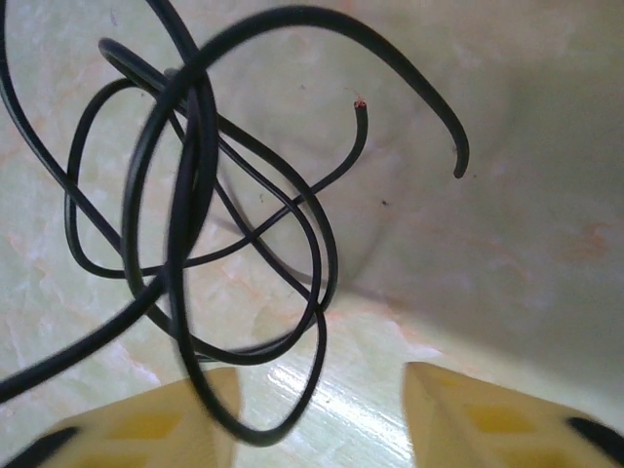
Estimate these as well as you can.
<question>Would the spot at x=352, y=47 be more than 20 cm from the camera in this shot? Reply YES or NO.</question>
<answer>NO</answer>
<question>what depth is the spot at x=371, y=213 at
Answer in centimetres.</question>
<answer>Approx. 14.2 cm</answer>
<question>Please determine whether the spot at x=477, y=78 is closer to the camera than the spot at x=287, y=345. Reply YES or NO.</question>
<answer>YES</answer>
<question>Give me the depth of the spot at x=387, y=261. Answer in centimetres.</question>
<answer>Approx. 13.9 cm</answer>
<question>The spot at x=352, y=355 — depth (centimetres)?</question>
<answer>Approx. 14.4 cm</answer>
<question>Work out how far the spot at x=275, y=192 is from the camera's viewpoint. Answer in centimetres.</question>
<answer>Approx. 15.7 cm</answer>
